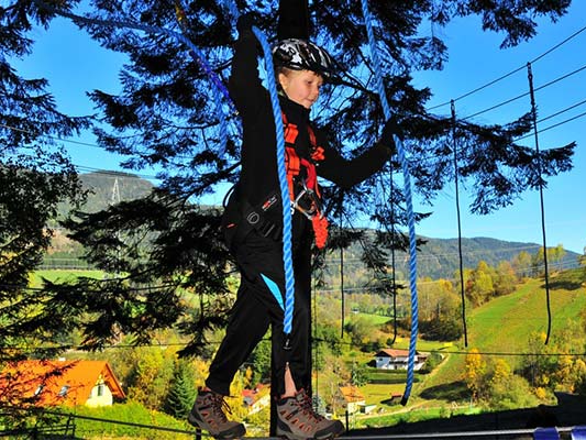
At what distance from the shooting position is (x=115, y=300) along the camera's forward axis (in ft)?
26.3

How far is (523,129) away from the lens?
805 centimetres

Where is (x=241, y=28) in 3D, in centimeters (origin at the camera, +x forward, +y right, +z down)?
(224, -20, -75)

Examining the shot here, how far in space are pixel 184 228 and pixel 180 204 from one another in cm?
54

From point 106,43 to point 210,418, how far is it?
22.8 ft

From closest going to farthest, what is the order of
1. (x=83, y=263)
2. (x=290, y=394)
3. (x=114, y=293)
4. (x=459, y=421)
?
1. (x=290, y=394)
2. (x=114, y=293)
3. (x=83, y=263)
4. (x=459, y=421)

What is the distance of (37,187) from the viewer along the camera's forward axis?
9.33 metres

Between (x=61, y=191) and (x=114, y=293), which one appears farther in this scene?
(x=61, y=191)

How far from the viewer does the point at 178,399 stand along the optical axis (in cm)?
5922

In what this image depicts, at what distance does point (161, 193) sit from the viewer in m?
8.05

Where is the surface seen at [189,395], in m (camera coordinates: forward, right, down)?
(59.34, -10.63, 18.03)

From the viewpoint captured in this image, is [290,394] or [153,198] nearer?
[290,394]

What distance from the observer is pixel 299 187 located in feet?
7.38

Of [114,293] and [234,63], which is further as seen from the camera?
[114,293]

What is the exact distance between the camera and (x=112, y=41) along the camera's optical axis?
8.05 meters

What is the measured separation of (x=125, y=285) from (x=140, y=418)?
165 ft

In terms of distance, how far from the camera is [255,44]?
227 cm

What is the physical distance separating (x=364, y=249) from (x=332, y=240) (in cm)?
49

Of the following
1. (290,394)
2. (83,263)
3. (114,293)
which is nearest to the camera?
(290,394)

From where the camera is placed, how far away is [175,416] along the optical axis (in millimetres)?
58379

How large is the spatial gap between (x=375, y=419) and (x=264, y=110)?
81.0 m

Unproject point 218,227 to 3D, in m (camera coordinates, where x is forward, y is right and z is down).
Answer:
(7.73, -1.00, 0.10)

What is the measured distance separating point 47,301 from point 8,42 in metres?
3.74
